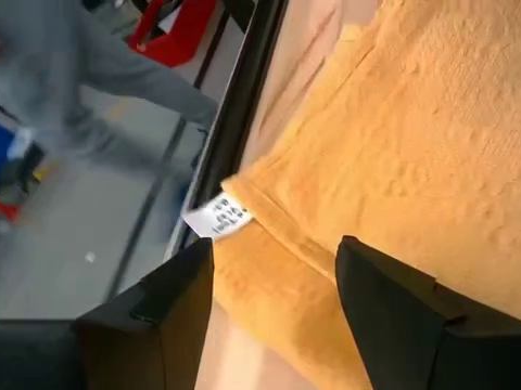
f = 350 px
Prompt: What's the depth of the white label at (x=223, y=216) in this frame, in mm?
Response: The white label at (x=223, y=216) has a depth from the camera of 223 millimeters.

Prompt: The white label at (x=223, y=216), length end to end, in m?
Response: At its longest, the white label at (x=223, y=216) measures roughly 0.037 meters.

